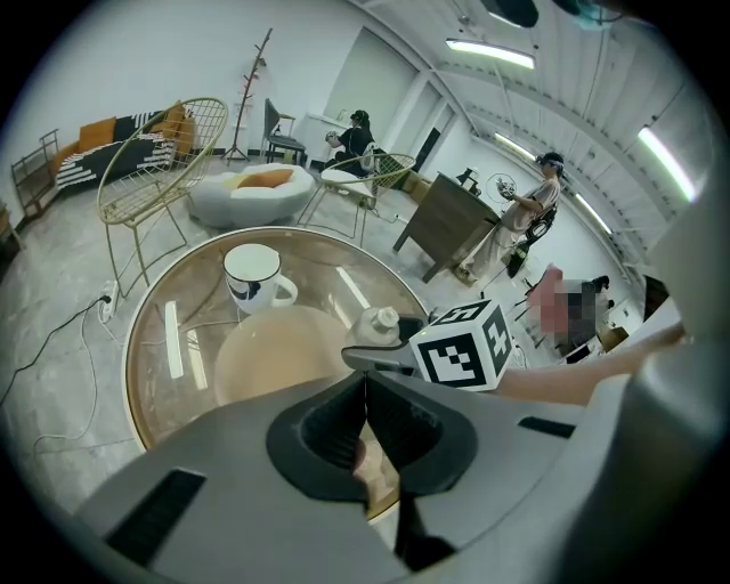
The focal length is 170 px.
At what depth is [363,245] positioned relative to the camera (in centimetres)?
138.4

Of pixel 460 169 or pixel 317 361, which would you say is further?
pixel 460 169

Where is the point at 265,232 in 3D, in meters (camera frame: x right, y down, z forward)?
(-0.247, -0.151, 0.391)

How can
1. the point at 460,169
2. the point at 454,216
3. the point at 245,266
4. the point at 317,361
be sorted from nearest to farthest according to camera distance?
the point at 245,266 < the point at 317,361 < the point at 454,216 < the point at 460,169

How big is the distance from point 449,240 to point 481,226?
26.2 cm

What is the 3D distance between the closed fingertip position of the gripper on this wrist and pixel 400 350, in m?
0.092

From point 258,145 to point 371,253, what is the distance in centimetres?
246.3

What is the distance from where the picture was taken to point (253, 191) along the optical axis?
0.737 meters

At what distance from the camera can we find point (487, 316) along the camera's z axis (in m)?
0.131

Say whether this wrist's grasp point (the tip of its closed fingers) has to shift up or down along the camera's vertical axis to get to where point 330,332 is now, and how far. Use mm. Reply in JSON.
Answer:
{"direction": "down", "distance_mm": 81}

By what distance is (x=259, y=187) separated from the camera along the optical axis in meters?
0.763

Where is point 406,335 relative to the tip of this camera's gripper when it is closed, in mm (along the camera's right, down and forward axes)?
(67, 23, 178)

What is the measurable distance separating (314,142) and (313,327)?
2.662m

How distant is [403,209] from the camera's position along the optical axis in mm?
2620

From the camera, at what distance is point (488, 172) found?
354.8 cm

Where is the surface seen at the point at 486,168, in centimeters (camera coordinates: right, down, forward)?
(338.3, -339.4, 354.7)

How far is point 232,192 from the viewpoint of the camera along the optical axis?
0.683 m

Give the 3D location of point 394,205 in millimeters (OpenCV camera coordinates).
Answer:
(489, -1357, 2544)

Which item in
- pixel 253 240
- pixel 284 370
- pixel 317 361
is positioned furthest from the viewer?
pixel 317 361

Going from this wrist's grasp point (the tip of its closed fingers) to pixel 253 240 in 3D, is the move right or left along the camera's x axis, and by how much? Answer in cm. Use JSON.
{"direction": "left", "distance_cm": 27.8}

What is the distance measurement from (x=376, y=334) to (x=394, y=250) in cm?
140.6

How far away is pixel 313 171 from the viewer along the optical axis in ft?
7.143

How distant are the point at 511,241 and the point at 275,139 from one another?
2.483 m

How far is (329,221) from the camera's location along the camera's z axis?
1.418 metres

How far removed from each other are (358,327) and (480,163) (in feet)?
19.336

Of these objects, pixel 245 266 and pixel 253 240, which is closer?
pixel 245 266

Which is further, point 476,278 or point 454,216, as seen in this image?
point 476,278
